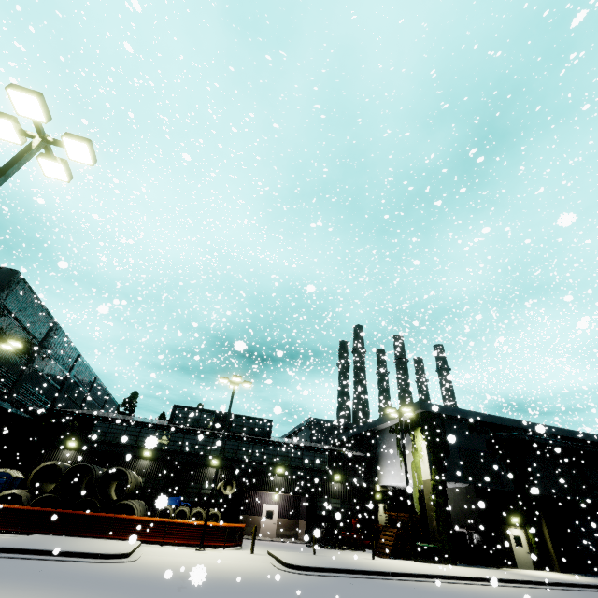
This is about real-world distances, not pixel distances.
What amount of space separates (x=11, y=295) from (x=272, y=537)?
97.5ft

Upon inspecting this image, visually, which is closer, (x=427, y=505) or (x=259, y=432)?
(x=427, y=505)

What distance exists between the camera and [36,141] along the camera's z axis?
784cm

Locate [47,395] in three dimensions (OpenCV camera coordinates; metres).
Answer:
(-25.65, 9.85, 30.45)

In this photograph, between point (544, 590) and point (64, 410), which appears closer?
point (544, 590)

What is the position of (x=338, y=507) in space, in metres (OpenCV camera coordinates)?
(3.81, 20.01, 28.66)

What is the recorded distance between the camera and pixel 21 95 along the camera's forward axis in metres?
7.12

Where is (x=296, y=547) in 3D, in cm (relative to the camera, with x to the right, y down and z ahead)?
(-18, 1930, 2327)

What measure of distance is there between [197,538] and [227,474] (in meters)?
9.72

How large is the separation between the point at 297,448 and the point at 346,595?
64.5 feet

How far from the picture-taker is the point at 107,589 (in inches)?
360

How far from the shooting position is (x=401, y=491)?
31922 millimetres

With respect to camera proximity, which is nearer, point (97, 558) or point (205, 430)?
point (97, 558)

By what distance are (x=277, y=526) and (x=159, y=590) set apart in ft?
72.6

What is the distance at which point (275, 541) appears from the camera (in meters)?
25.4

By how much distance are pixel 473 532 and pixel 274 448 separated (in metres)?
17.6

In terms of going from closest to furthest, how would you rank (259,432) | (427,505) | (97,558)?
(97,558) < (427,505) < (259,432)

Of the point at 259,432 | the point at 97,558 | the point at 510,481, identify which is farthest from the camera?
the point at 259,432

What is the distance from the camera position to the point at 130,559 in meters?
13.3

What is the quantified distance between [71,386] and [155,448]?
16.7m

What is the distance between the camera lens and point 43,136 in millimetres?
7957

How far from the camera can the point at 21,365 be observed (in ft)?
83.7

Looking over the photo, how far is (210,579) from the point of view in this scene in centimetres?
1147
